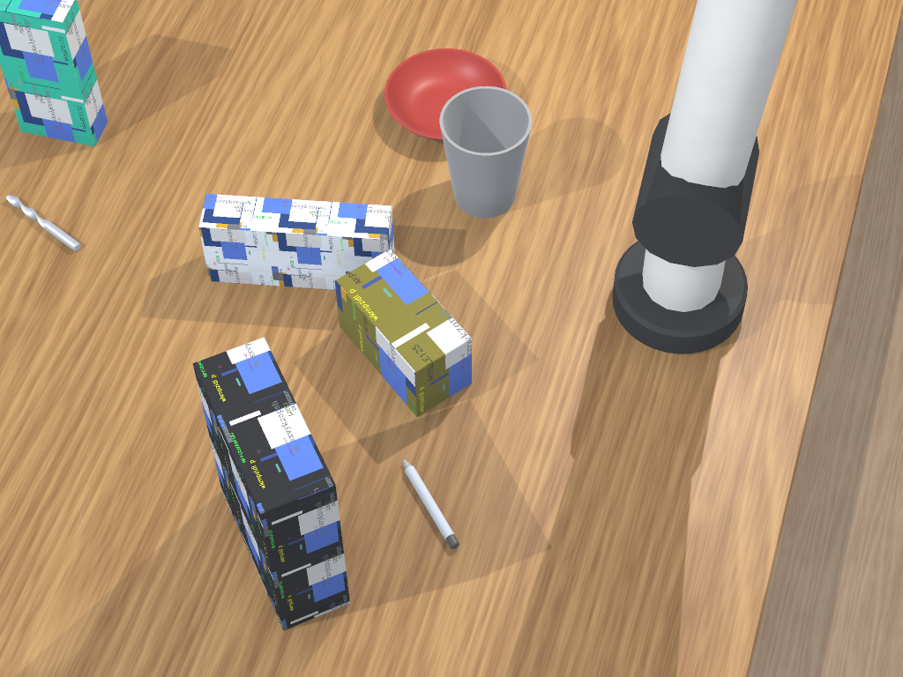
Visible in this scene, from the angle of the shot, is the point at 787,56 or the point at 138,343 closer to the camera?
the point at 138,343

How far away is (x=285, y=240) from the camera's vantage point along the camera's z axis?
1646 millimetres

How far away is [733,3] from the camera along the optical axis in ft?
4.335

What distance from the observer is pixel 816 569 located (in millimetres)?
2381

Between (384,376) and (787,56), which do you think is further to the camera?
(787,56)

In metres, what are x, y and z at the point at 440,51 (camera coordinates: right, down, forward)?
(-0.011, -0.298, 1.847)

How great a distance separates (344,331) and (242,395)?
0.292 metres

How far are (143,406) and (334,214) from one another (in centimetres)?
25.0

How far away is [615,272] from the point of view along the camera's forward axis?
5.489 ft

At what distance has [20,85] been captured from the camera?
1759 millimetres

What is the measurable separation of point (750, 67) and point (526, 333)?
0.397 m

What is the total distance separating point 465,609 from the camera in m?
1.510

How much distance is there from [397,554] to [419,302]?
0.750 ft

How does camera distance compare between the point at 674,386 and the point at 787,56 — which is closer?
the point at 674,386

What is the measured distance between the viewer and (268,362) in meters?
1.411

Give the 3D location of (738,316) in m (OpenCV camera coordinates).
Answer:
(0.267, -0.020, 1.651)

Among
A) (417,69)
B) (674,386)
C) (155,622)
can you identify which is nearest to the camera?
(155,622)

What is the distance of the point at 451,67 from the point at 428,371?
419 mm

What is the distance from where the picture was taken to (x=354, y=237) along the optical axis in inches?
64.29

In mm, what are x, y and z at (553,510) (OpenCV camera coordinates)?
(90, 152, 1564)

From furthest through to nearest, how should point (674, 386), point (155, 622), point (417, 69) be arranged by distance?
1. point (417, 69)
2. point (674, 386)
3. point (155, 622)

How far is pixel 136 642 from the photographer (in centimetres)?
149.6

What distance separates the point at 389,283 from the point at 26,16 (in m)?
0.430
